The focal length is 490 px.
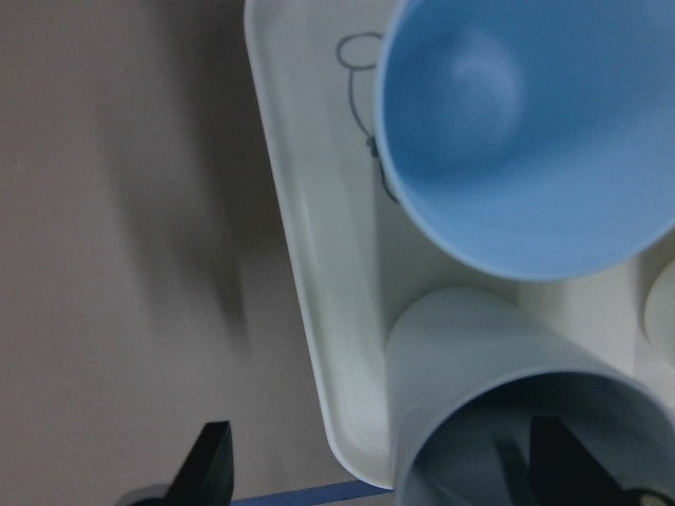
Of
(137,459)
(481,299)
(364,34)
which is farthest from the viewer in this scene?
(137,459)

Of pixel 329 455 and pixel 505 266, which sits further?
pixel 329 455

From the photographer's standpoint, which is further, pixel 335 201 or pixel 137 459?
pixel 137 459

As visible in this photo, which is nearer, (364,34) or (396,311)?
(364,34)

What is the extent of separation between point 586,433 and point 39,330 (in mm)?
204

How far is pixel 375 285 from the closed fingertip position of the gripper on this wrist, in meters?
0.054

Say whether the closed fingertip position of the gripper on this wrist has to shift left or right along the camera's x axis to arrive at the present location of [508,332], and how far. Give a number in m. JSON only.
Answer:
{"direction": "right", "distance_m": 0.043}

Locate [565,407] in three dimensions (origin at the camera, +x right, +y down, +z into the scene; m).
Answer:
(0.081, 0.056, 0.176)

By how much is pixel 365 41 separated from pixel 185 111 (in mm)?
66

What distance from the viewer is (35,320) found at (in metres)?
0.186

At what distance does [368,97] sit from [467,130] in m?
0.037

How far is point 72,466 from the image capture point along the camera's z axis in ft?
0.678

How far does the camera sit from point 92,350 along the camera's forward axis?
192 millimetres

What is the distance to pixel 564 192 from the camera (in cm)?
13.1

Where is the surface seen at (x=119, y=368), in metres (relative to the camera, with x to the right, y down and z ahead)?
(-0.089, 0.046, 0.194)

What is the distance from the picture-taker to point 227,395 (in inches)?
7.86

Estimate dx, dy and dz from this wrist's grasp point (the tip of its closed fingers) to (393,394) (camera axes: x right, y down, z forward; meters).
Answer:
(0.006, -0.010, 0.005)

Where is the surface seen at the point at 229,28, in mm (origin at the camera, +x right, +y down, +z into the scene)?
(-37, -74, 162)

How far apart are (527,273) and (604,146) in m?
0.053

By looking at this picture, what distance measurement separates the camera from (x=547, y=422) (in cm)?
13.9

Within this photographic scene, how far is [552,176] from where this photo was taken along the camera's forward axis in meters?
0.139

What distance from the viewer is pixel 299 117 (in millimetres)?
170

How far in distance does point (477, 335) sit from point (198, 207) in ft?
0.353

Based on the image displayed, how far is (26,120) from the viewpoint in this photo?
0.544 feet

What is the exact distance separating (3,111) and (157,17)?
62 mm

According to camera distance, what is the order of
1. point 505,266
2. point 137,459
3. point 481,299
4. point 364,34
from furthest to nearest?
point 137,459 > point 481,299 > point 364,34 > point 505,266

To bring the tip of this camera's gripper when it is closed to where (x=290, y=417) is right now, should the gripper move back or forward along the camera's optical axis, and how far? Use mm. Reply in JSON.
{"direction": "forward", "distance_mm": 45}
